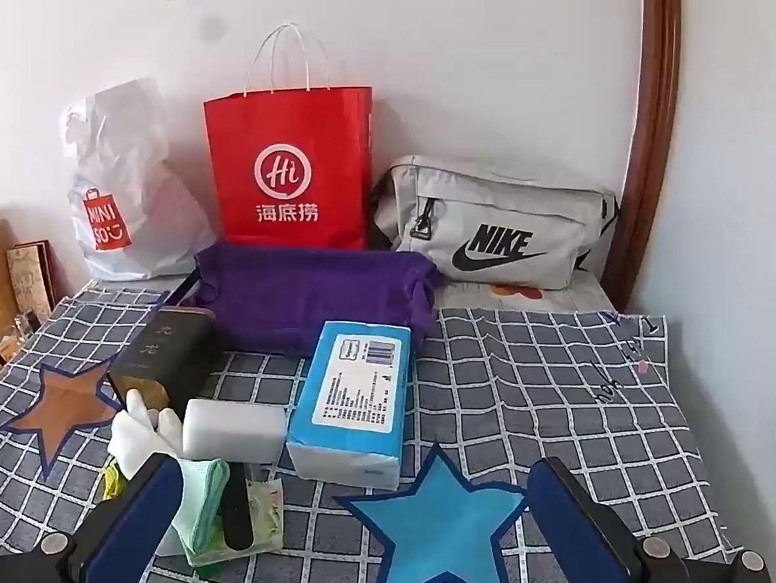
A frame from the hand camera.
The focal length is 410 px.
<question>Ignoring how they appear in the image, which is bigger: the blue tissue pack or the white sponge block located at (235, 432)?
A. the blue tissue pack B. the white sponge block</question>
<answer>A. the blue tissue pack</answer>
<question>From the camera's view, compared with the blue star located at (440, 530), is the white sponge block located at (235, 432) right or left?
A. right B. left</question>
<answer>B. left</answer>
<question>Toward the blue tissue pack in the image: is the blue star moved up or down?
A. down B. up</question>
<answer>B. up</answer>
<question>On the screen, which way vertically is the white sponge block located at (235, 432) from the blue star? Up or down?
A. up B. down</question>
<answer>A. up</answer>
